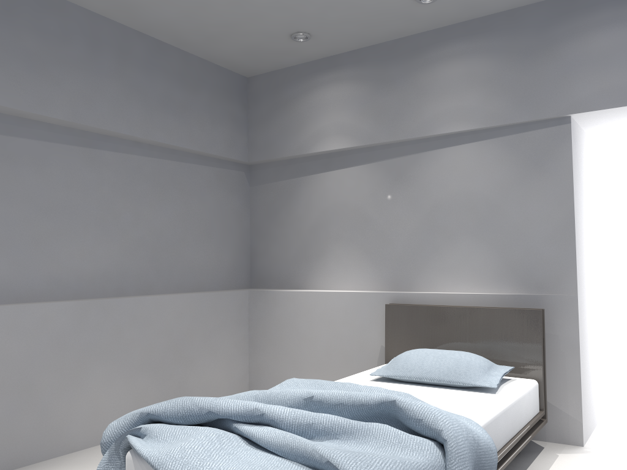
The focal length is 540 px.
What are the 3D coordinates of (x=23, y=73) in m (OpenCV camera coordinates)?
(-1.66, -0.93, 3.10)

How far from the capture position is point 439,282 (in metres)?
3.79

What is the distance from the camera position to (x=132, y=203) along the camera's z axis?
3834mm

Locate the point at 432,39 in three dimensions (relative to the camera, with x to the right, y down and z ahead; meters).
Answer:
(0.84, -1.38, 3.83)

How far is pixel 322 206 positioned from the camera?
4388 mm

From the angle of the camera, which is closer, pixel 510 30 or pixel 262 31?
pixel 510 30

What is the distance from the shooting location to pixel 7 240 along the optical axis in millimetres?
3128

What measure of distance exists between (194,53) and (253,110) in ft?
2.37

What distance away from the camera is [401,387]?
2976 mm

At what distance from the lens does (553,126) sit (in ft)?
11.2

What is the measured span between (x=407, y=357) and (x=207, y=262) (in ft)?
6.33

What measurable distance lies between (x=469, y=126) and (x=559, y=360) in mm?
1600

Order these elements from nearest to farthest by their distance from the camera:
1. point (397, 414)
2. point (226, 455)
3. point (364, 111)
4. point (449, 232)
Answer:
point (226, 455)
point (397, 414)
point (449, 232)
point (364, 111)

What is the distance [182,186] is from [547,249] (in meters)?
2.65

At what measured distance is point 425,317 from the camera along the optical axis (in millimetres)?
3604

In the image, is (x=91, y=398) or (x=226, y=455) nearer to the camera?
(x=226, y=455)

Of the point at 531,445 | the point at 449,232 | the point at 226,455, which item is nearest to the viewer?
the point at 226,455

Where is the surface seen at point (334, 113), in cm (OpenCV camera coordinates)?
(16, -95, 425)

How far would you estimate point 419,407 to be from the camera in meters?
1.98

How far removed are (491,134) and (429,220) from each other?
28.0 inches

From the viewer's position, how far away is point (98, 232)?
11.8 ft

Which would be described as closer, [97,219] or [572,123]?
[572,123]

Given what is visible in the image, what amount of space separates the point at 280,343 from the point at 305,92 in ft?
6.65
